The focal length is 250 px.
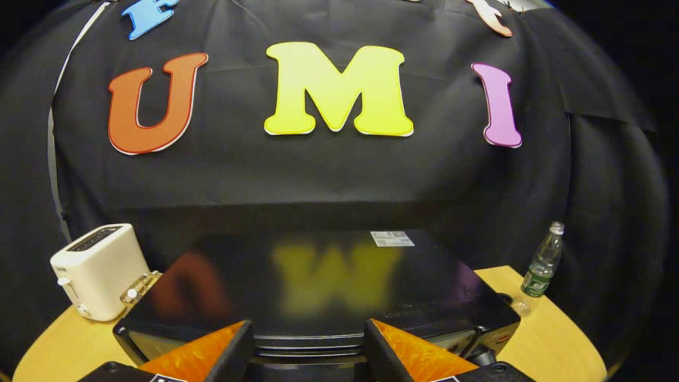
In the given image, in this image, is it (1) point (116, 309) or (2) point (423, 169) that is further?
(2) point (423, 169)

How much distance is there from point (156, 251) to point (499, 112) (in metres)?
0.963

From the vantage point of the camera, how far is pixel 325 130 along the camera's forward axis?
48.7 centimetres

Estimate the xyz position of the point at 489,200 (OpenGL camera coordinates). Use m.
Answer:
(0.401, -0.012, -0.569)

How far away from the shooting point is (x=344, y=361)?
0.114 meters

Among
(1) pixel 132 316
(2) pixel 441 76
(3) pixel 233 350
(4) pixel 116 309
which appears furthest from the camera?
(2) pixel 441 76

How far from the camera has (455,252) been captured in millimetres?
582

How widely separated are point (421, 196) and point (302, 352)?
0.479 meters

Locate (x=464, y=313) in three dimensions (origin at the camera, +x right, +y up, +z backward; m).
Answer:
(0.093, -0.094, -0.139)

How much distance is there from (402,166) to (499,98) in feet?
1.277

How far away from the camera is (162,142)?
1.418 feet

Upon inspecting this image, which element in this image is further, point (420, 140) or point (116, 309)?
point (420, 140)

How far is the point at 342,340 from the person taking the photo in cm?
12.0

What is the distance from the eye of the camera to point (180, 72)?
0.418 meters

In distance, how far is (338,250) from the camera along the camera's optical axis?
0.790 ft

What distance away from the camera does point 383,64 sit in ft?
1.617

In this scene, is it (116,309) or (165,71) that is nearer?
(116,309)

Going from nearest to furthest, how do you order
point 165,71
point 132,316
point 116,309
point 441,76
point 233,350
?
1. point 233,350
2. point 132,316
3. point 116,309
4. point 165,71
5. point 441,76

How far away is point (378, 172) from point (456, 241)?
0.295 m

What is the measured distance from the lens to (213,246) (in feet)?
0.787

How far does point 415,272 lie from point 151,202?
21.75 inches

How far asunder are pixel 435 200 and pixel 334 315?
1.521ft

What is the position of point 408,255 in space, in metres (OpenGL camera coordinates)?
(0.071, -0.071, -0.234)
